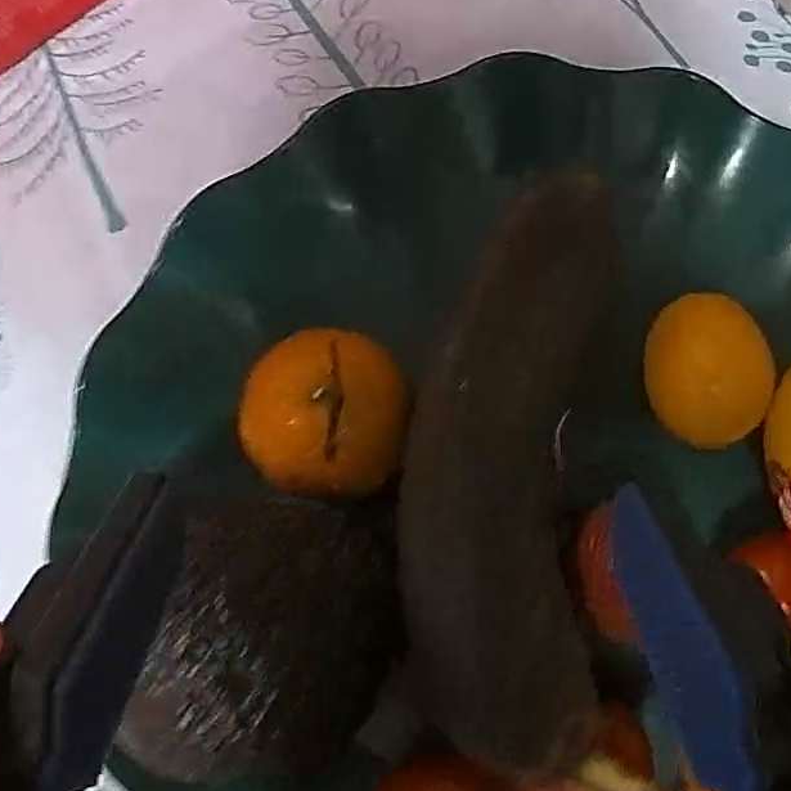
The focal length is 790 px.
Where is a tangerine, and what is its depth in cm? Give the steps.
Location: (322, 426)
Edges: (239, 402), (406, 421)
Size in the image = √((406 − 239)² + (421 − 402)²) = 168 px
Actual size ≈ 3.7 cm
Distance from the camera = focal length × actual size ÷ size in the image = 790 × 3.7 ÷ 168 = 17.4 cm
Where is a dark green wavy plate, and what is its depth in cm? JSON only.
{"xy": [753, 149], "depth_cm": 19.1}
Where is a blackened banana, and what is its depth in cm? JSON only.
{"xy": [495, 445], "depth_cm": 15.7}
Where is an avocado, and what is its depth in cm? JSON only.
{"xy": [264, 638], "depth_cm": 13.2}
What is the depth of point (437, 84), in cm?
20.4
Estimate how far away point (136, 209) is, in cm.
22.8
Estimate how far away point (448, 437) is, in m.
0.159
